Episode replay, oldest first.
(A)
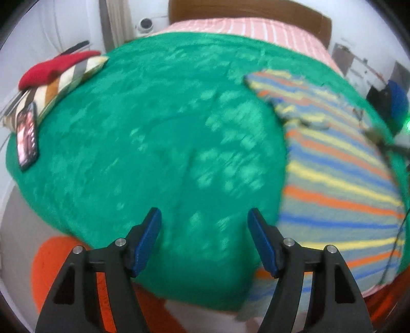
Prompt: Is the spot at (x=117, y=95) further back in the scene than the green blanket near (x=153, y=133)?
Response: yes

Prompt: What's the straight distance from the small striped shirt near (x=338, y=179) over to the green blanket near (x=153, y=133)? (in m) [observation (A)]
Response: 0.261 m

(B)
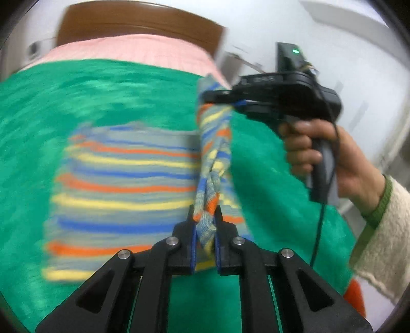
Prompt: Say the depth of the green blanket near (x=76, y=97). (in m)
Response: 0.267 m

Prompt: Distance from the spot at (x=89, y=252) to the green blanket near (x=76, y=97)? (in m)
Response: 0.368 m

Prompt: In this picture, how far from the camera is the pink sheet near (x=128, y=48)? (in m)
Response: 0.853 m

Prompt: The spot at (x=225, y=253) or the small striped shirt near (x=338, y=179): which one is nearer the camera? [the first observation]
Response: the spot at (x=225, y=253)

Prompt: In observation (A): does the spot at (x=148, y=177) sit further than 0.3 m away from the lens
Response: no

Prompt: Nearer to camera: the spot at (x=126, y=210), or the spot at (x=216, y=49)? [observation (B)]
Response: the spot at (x=126, y=210)

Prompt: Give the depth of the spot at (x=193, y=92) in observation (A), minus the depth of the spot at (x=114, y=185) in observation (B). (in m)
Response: 0.090 m

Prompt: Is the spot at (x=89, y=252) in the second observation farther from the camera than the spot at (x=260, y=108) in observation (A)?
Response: no

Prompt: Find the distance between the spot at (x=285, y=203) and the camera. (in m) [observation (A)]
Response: 0.144 m

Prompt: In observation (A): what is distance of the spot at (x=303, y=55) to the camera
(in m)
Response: 0.669 m

